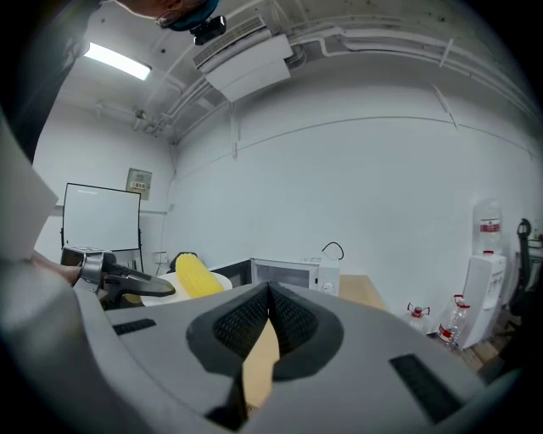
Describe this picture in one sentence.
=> A fisheye view over a grey gripper shows a white-walled room with a yellow object that looks like corn, a microwave, a whiteboard, and a water dispenser with large bottles near it.
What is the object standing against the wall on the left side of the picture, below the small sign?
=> It is a whiteboard with a dark frame.
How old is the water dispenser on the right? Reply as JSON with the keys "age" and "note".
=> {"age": null, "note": "The photo doesn't show how old the water dispenser is."}
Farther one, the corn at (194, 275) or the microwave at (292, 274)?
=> That's the microwave.
